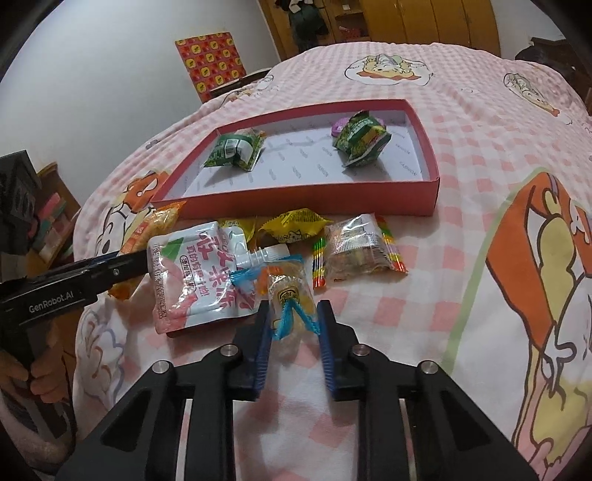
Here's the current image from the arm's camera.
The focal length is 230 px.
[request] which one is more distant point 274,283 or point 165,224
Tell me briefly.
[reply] Point 165,224 is further away.
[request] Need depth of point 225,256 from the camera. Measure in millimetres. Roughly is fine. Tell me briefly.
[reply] Around 135 millimeters.
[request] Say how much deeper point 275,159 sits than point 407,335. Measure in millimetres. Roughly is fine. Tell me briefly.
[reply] 134 millimeters behind.
